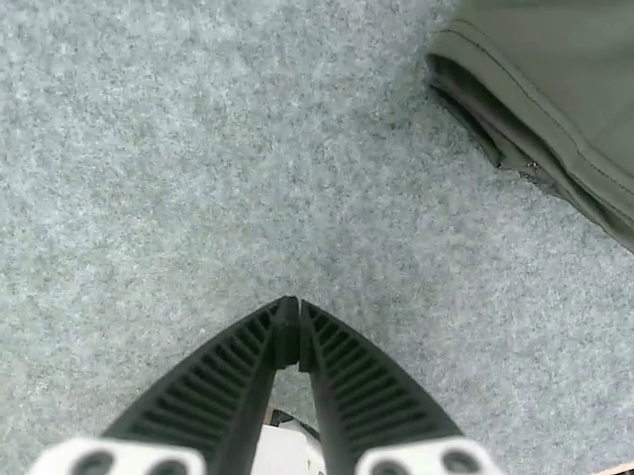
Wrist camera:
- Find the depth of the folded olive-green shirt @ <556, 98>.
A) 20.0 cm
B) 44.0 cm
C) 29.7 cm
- A
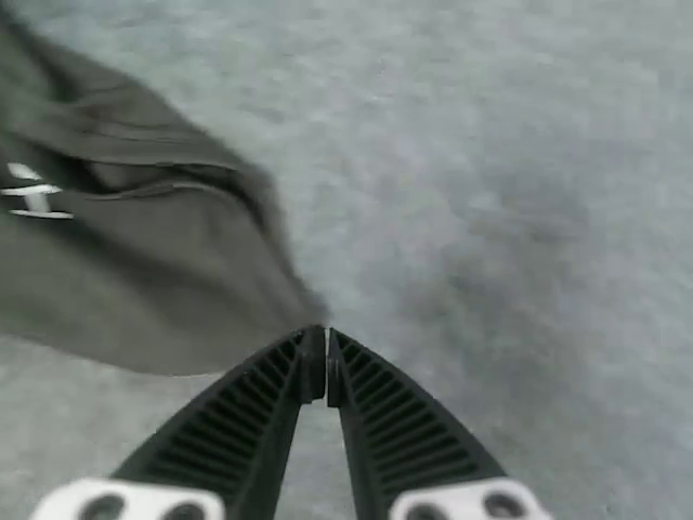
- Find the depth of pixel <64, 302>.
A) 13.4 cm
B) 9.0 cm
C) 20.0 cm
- C
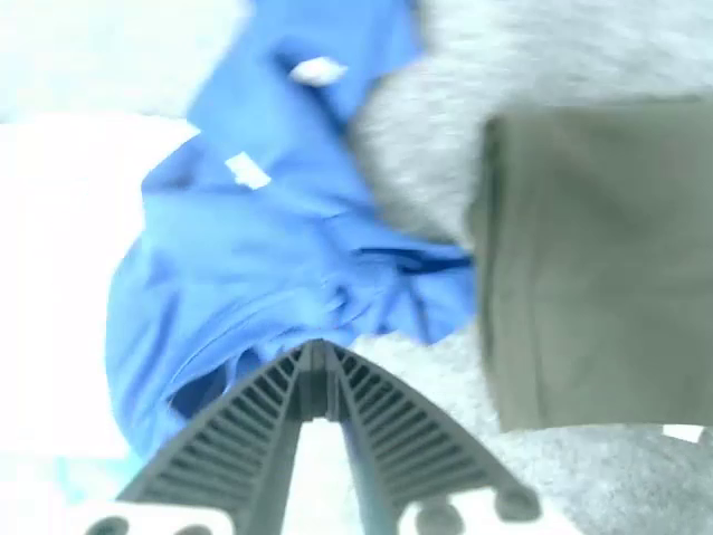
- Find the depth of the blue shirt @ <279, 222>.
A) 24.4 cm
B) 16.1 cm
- A
